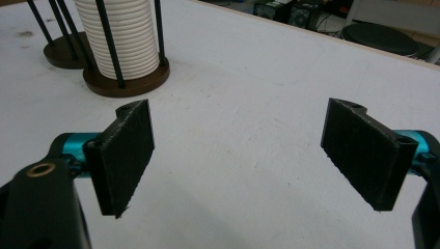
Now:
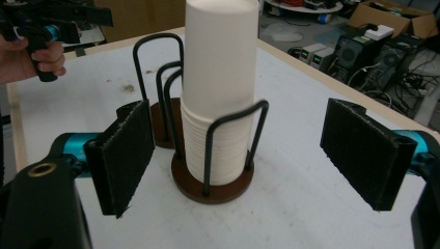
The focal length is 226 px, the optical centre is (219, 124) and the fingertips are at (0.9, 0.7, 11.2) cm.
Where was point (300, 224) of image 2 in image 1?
[217, 94]
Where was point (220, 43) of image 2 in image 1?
out of view
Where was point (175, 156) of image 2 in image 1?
[87, 68]
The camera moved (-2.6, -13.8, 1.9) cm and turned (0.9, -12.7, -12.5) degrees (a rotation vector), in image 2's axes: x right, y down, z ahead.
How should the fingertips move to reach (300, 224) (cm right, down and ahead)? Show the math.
Same point in image 1: (217, 94)
Lens distortion: small
With the camera's turn undone = (217, 94) rotated by (-0.9, 12.7, 12.5) degrees = (274, 103)
Shift in y = 103 − 224 = -121 px
Pixels from centre = 103 − 124 = -21 px
Depth = (focal length × move down − pixels from centre × move ahead) / shift = (226 × (-13.8) − (-21) × 1.9) / (-121) = (-3118.8 − (-39.9)) / (-121) = -3078.9 / (-121) = 25.4 cm
Right of the camera = (x − centre x) × depth / focal length = (300 − 219) × 25.4 / 226 = 9.1 cm
Down from the camera = (y − centre y) × depth / focal length = (224 − 124) × 25.4 / 226 = 11.2 cm
Offset = (right, down, depth) − fingertips = (9.1, 11.2, 25.4) − (0.9, 0.7, 11.2) = (8.2, 10.5, 14.2) cm
Would the fingertips close on that exact spot? no
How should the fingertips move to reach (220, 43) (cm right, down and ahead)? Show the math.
Same point in image 1: out of view, so can't triangulate
Depth by eye ≈ 16.0 cm
Right of the camera = (x − centre x) × depth / focal length = (220 − 219) × 16.0 / 226 = 0.1 cm
Down from the camera = (y − centre y) × depth / focal length = (43 − 124) × 16.0 / 226 = -5.7 cm
Offset = (right, down, depth) − fingertips = (0.1, -5.7, 16.0) − (0.9, 0.7, 11.2) = (-0.8, -6.4, 4.8) cm
Would the fingertips close on that exact spot? no
